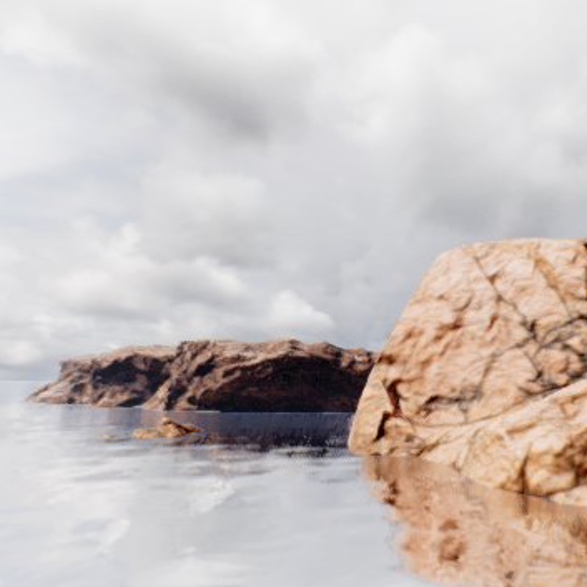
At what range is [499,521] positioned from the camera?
98.7 feet

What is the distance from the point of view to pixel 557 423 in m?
39.1

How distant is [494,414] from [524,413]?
16.8 m

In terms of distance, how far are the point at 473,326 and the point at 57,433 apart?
5749 centimetres

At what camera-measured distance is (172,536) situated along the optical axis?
29.2m

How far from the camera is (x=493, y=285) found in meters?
68.5

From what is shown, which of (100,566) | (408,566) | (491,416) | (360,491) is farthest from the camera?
(491,416)

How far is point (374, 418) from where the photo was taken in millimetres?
59161

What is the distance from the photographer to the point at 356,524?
30265 millimetres

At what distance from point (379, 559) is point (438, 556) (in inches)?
112

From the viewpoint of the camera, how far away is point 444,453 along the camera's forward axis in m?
50.9

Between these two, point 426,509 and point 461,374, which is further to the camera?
point 461,374

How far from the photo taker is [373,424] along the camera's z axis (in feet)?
191

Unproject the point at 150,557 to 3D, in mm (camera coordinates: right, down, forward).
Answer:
(-6315, 12238, 25827)

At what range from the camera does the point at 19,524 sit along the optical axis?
32.2 m

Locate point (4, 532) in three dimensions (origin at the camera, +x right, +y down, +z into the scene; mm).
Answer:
(-14855, 12681, 30685)

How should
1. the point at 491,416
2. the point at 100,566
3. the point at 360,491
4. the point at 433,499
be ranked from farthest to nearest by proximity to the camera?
1. the point at 491,416
2. the point at 360,491
3. the point at 433,499
4. the point at 100,566

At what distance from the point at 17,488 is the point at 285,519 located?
21889mm

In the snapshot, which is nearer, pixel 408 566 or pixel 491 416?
pixel 408 566

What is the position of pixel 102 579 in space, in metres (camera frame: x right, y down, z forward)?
(-7.62, 11.85, 23.43)

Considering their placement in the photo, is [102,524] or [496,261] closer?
[102,524]

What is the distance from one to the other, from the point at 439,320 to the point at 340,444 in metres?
20.9

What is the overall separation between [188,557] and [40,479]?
2432 centimetres
